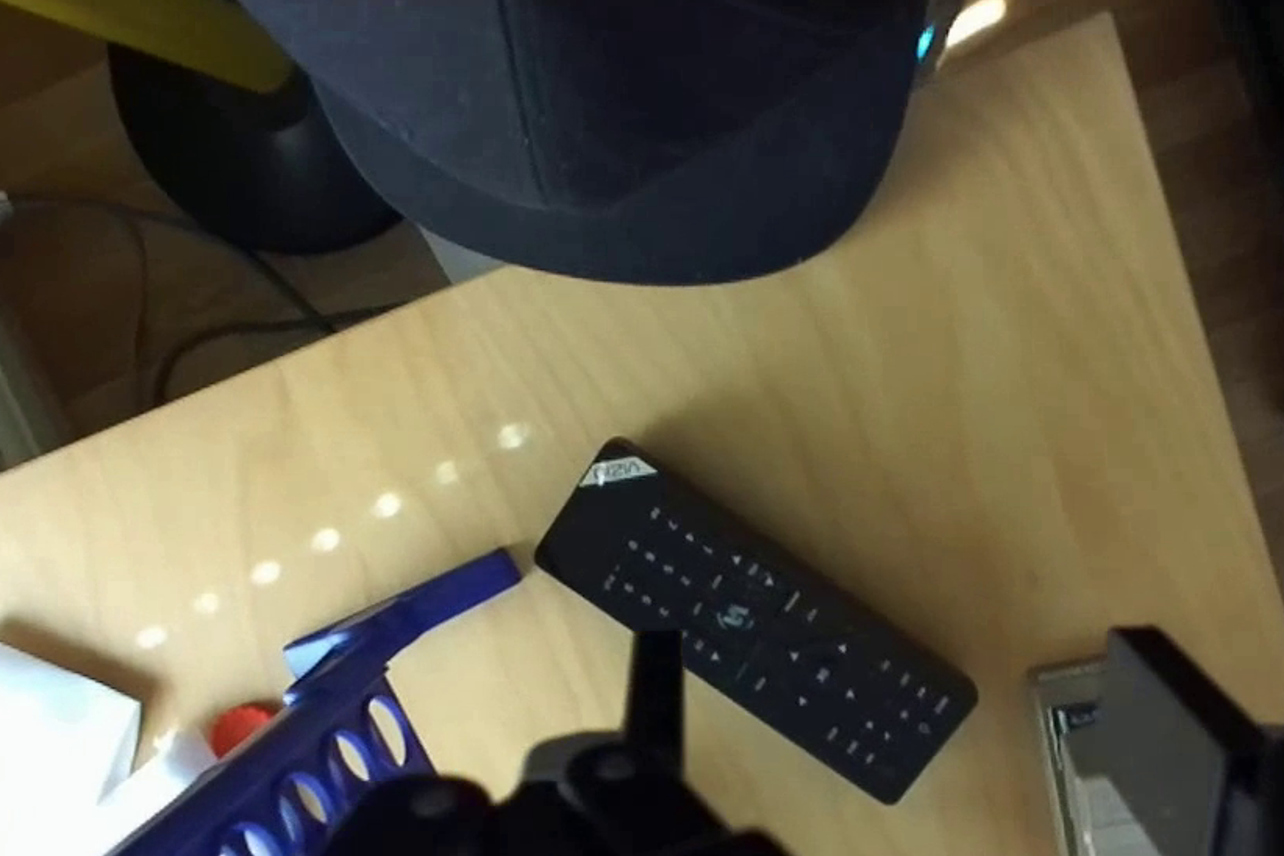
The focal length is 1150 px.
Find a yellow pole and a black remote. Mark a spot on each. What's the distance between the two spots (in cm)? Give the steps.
Yellow pole: at (235, 57), depth: about 98.1 cm
Black remote: at (658, 556), depth: about 39.7 cm
Offset in the image plane: about 56.8 cm
Depth offset = 98.1 - 39.7 = 58.4 cm
Straight-line distance = sqrt(offset in the image plane^2 + depth offset^2) = sqrt(56.8^2 + 58.4^2) = 81.5 cm
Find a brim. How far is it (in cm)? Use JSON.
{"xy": [763, 197], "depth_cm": 35.5}
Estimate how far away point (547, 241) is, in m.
0.376
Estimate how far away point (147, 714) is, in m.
0.464
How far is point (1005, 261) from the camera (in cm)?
39.2
